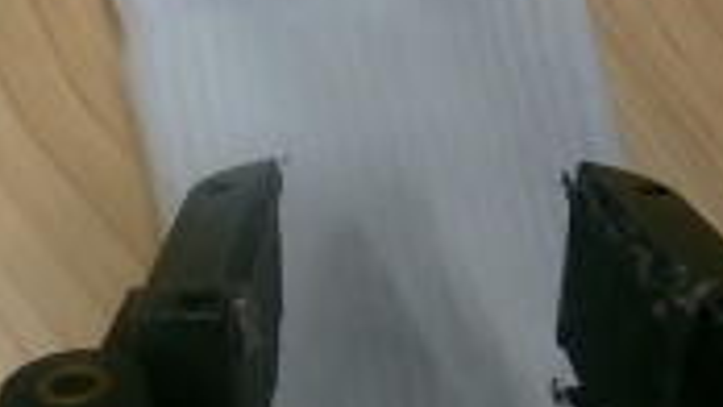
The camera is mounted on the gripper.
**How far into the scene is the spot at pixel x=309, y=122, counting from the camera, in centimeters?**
Around 13.6cm.

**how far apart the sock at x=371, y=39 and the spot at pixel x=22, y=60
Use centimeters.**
Around 5.2cm.

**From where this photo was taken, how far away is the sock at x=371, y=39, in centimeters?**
Around 14.0cm.

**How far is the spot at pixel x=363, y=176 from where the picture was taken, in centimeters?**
Around 13.5cm.

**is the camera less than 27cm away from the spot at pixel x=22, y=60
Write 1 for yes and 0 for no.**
1

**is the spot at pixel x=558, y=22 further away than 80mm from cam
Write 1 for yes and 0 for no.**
1

